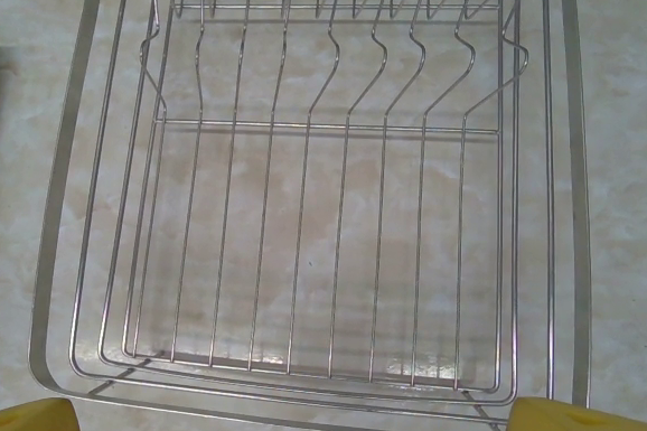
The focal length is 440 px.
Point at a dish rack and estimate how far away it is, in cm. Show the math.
Location: (306, 230)
Edges: (45, 214), (587, 214)
Size in pixels = 587 - 45 = 542 px
Actual size ≈ 45.5 cm
Distance = focal length · actual size / size in pixels = 440 · 45.5 / 542 = 36.9 cm
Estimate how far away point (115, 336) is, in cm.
36.8
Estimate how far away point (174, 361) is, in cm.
35.7
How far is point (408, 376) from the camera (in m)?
0.338
